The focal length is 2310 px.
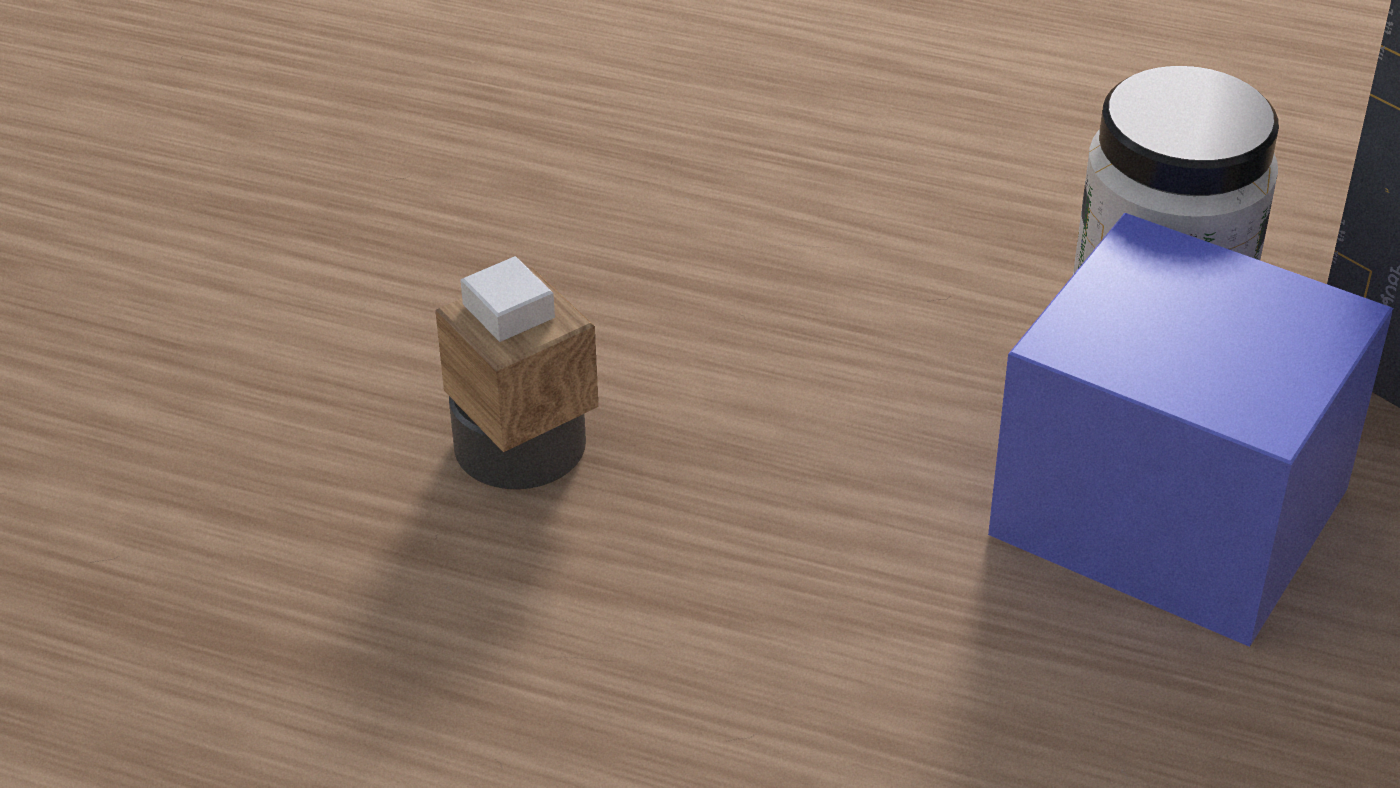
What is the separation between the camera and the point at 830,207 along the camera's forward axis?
0.918m

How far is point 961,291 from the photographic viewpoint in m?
0.879

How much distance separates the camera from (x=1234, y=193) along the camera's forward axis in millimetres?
779

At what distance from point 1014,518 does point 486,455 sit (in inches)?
7.09

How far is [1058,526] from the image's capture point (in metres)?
0.760

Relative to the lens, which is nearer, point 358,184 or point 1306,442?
point 1306,442

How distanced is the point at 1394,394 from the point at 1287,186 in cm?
13.1

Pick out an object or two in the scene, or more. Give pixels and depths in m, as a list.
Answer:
- block (507, 298): 0.756 m

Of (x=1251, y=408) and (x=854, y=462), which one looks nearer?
(x=1251, y=408)

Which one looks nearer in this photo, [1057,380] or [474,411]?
[1057,380]

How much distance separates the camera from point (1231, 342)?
73.0 cm

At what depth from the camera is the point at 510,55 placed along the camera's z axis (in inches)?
39.37

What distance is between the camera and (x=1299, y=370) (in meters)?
0.720

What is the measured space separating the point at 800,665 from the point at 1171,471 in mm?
132

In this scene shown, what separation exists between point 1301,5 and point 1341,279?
0.248 meters

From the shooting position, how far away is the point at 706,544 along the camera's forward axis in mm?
780

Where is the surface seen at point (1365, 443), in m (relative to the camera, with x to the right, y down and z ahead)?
(0.235, 0.017, 0.815)

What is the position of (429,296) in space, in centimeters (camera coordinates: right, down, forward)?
(-10.3, -3.7, 87.9)
